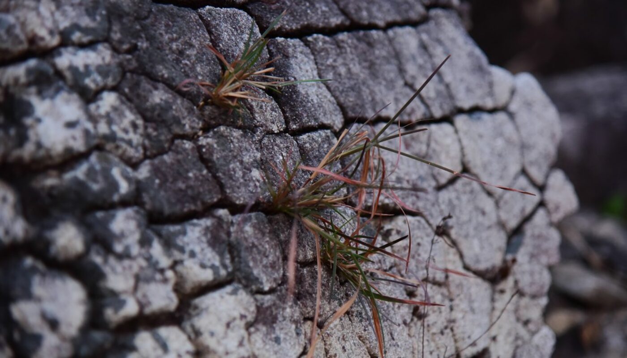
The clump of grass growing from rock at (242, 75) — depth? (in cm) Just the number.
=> 74.0
